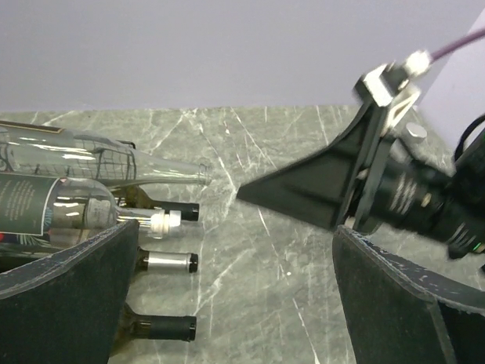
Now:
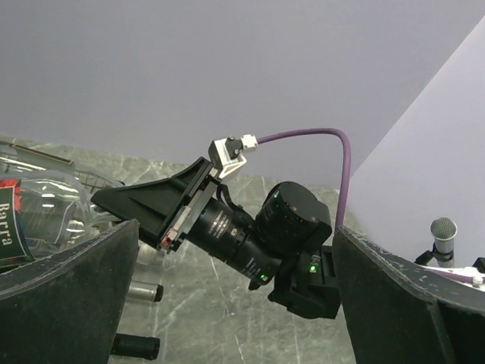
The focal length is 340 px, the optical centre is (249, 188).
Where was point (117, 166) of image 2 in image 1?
[145, 123]
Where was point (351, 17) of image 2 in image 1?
out of view
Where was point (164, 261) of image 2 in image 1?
[205, 222]
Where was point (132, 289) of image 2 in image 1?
[162, 262]
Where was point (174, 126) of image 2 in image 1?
[198, 64]
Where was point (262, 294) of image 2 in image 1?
[324, 246]
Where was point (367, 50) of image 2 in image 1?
out of view
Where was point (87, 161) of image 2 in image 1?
[112, 123]
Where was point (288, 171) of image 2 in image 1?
[347, 93]
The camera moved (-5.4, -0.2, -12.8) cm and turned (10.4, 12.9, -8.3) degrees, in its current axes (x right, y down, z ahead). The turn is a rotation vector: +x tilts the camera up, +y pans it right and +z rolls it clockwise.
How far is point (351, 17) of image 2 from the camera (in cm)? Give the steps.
Same point in image 1: out of view, so can't triangulate
Depth ≈ 80.4 cm
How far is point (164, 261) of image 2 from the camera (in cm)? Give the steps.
Same point in image 1: (205, 222)
Lens distortion: small
Without the rotation = (205, 222) rotated by (-10.4, -12.9, 8.3) degrees = (111, 277)
Parallax in x = 111 − 164 = -53 px
Pixels from centre = 111 − 249 = -138 px
Depth = (focal length × move right − pixels from centre × move ahead) / parallax = (340 × (-5.4) − (-138) × (-12.8)) / (-53) = (-1836 − 1766.4) / (-53) = -3602.4 / (-53) = 68.0 cm
